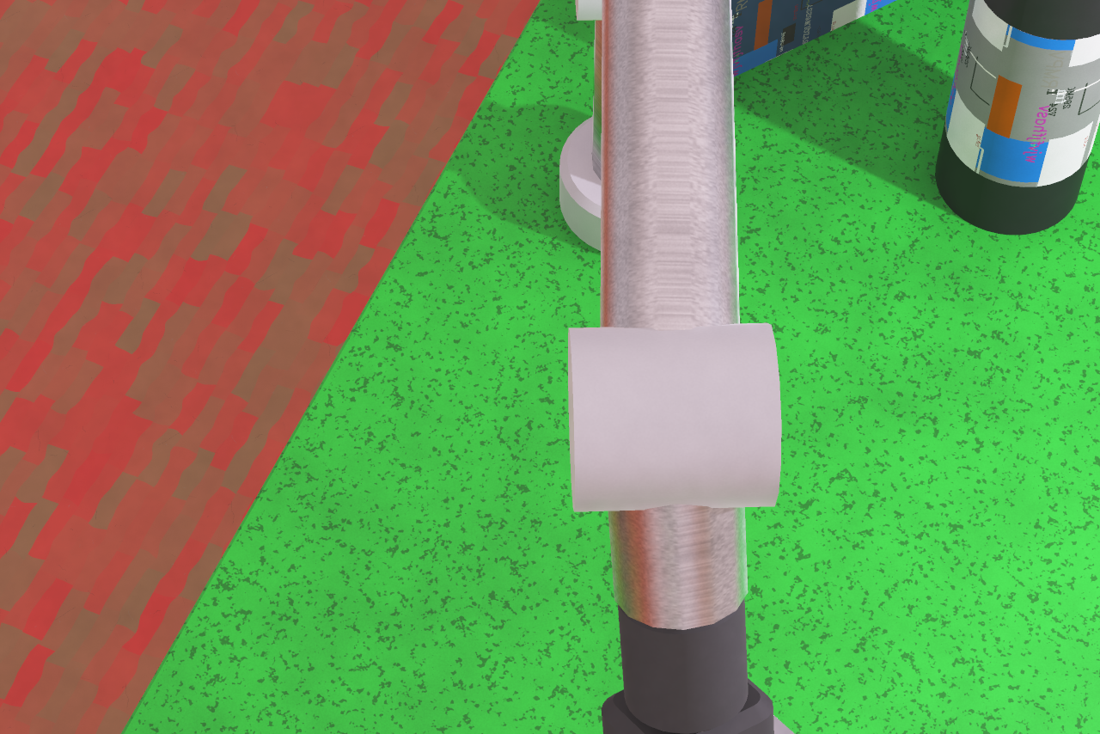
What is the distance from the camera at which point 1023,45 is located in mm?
1154

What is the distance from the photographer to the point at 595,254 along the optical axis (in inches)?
49.64

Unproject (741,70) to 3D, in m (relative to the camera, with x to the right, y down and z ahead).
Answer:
(0.104, -0.161, 1.327)

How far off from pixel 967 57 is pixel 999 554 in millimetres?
244

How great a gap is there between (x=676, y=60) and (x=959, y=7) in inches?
22.14

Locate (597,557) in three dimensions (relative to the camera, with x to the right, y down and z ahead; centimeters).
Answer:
(2.3, 9.0, 115.9)

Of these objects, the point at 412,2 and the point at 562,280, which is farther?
the point at 412,2

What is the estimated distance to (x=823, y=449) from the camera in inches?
47.00

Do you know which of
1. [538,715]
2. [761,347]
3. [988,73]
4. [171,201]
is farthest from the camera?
[171,201]

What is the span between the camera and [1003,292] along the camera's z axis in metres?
1.247

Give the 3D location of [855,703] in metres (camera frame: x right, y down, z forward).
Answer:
(0.140, 0.154, 1.116)

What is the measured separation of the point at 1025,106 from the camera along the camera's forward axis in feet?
3.890

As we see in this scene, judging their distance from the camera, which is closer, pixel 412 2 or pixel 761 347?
pixel 761 347

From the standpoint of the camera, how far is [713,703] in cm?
83.4

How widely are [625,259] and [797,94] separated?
542 millimetres

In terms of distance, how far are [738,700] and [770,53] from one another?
1.864 ft

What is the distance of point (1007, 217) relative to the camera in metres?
1.257

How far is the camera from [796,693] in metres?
1.119

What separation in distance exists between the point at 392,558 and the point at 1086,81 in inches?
15.90

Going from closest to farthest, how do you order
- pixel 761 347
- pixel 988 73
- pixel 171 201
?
pixel 761 347
pixel 988 73
pixel 171 201

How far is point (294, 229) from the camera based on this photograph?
237.6cm

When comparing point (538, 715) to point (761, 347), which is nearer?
point (761, 347)

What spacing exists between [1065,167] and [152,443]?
1.198 m
